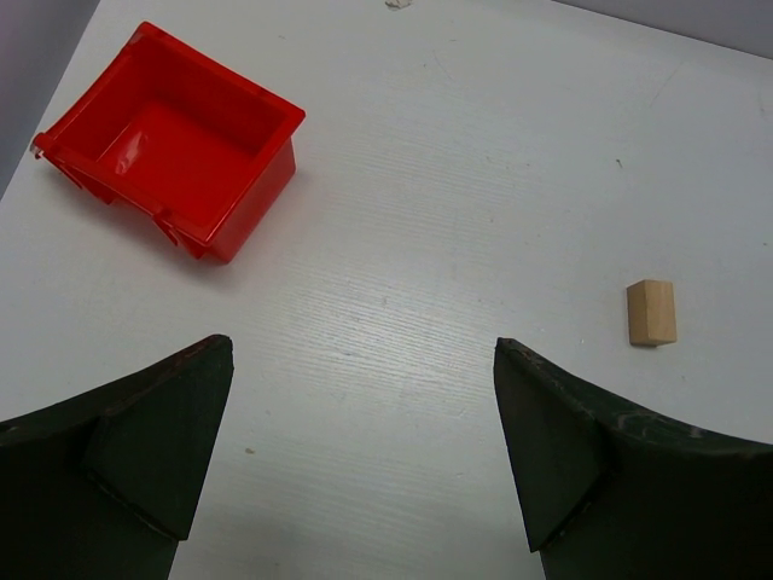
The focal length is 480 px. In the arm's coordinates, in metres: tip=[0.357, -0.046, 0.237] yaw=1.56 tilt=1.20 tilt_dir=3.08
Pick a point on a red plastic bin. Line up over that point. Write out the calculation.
Red plastic bin: pixel (173, 135)
Spot straight below the gripper: (335, 406)
Offset right in the image ≈ -0.146 m
Offset up in the image ≈ 0.224 m
Image right, in the arm's axes = (cos(yaw), sin(yaw)) = (cos(1.56), sin(1.56)) = (0.011, 1.000)
Image up, in the arm's axes = (-sin(yaw), cos(yaw)) = (-1.000, 0.011)
Move = offset right · image right + offset up · image up = -0.146 · (0.011, 1.000) + 0.224 · (-1.000, 0.011) = (-0.226, -0.144) m
Goal = tip + move = (0.357, -0.046) + (-0.226, -0.144) = (0.131, -0.190) m
Distance to move = √((-0.226)² + (-0.144)²) = 0.268 m
Lined up before moving (within 0.02 m)? 0.268 ≥ 0.02, so no
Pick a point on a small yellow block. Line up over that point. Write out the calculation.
Small yellow block: pixel (650, 296)
Spot straight below the gripper: (335, 406)
Offset right in the image ≈ 0.249 m
Offset up in the image ≈ 0.087 m
Image right, in the arm's axes = (cos(yaw), sin(yaw)) = (cos(1.56), sin(1.56)) = (0.011, 1.000)
Image up, in the arm's axes = (-sin(yaw), cos(yaw)) = (-1.000, 0.011)
Move = offset right · image right + offset up · image up = 0.249 · (0.011, 1.000) + 0.087 · (-1.000, 0.011) = (-0.084, 0.250) m
Goal = tip + move = (0.357, -0.046) + (-0.084, 0.250) = (0.273, 0.204) m
Distance to move = √((-0.084)² + 0.250²) = 0.264 m
Lined up before moving (within 0.02 m)? 0.264 ≥ 0.02, so no
